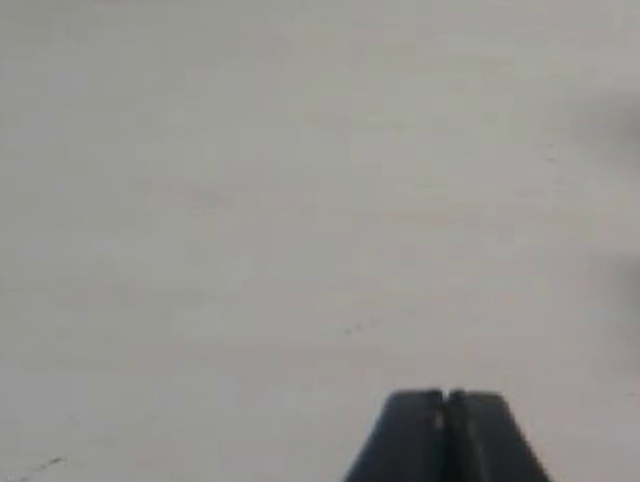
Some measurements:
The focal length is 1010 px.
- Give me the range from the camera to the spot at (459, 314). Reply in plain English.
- It's 38.2 cm away.
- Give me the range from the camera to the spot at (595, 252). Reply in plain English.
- It's 41.3 cm away.
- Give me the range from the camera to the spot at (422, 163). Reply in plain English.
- It's 46.3 cm away.
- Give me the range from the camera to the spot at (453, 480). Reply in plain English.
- It's 9.5 cm away.
